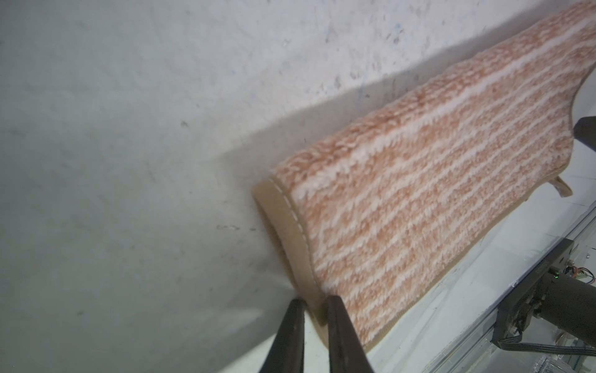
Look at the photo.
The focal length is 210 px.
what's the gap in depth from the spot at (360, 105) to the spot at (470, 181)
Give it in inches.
The front-to-back separation from the spot at (360, 105) back to the spot at (470, 181) is 1.2 inches.
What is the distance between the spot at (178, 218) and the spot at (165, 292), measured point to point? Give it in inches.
The distance from the spot at (178, 218) to the spot at (165, 292) is 1.0 inches.
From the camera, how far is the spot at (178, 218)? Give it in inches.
The distance between the camera and the spot at (178, 218) comes out to 2.5 inches.
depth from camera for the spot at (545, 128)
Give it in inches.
From the lens, the spot at (545, 128) is about 5.4 inches away.
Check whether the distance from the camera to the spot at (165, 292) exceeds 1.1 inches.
yes
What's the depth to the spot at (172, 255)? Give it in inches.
In camera coordinates, the spot at (172, 255) has a depth of 2.6 inches.
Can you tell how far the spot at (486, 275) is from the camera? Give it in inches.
Measured from the camera, the spot at (486, 275) is 8.0 inches away.
